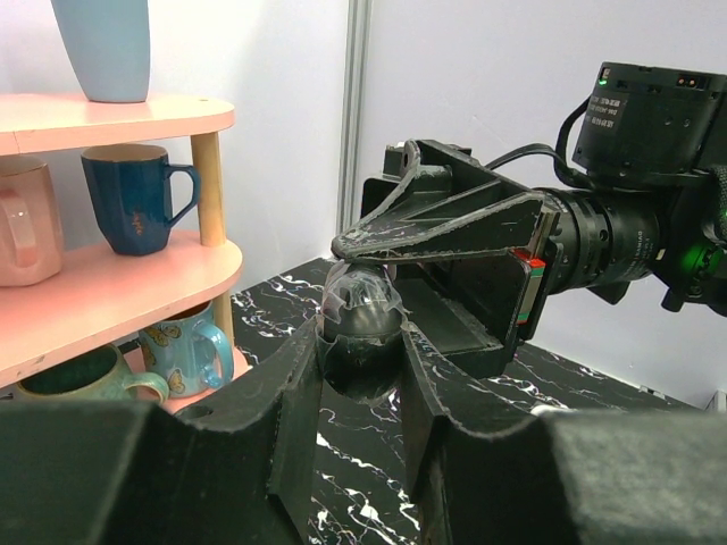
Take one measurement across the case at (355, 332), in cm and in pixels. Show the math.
Actual span ≈ 2.4 cm
Edge pixels: (317, 332), (401, 332)
Apparent span = 401 − 317 = 84 px
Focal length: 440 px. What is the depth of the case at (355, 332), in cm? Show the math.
Depth = focal length × actual span ÷ apparent span = 440 × 2.4 ÷ 84 = 12.6 cm
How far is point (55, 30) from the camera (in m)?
0.470
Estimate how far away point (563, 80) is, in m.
0.662
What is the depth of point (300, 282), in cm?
87.9
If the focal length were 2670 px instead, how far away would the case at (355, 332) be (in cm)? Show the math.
Depth = focal length × actual span ÷ apparent span = 2670 × 2.4 ÷ 84 = 76.3 cm
